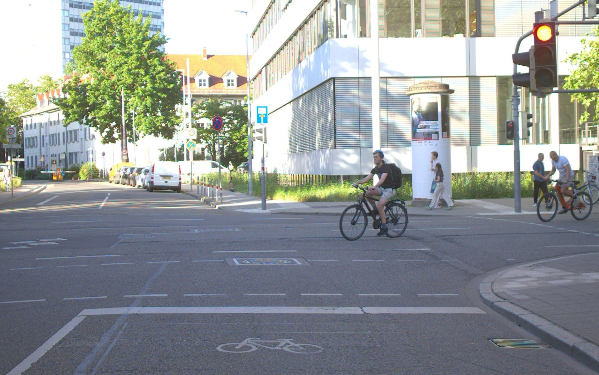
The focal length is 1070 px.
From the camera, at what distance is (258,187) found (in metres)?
49.9

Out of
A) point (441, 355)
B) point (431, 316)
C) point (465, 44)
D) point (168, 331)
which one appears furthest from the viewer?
point (465, 44)

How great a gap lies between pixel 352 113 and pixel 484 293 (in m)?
34.2

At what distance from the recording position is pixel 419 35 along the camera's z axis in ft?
171

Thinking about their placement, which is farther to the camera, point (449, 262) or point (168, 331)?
point (449, 262)

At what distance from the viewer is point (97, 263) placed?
1700 cm

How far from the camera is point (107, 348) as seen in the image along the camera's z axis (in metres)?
9.09

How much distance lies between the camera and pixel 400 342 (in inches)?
379

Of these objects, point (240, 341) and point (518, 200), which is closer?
point (240, 341)

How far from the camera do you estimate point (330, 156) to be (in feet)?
166

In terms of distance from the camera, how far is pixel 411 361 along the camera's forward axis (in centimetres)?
870

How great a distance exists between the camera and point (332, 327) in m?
10.4

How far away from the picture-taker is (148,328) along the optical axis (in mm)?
10129

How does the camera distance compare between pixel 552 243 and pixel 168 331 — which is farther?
pixel 552 243

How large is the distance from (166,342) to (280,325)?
1.51 m

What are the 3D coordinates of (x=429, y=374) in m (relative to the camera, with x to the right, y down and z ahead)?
(0.99, 1.43, 8.06)

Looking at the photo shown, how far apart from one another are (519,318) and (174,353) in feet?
13.3

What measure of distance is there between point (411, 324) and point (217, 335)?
2.08 metres

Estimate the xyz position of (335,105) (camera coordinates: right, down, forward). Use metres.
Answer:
(1.75, -3.55, 49.18)

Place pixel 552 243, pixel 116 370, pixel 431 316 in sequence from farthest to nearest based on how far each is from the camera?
pixel 552 243
pixel 431 316
pixel 116 370

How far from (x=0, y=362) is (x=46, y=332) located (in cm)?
150

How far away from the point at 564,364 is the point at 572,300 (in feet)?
10.6

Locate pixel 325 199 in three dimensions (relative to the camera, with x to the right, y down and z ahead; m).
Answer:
(1.08, 0.59, 40.95)
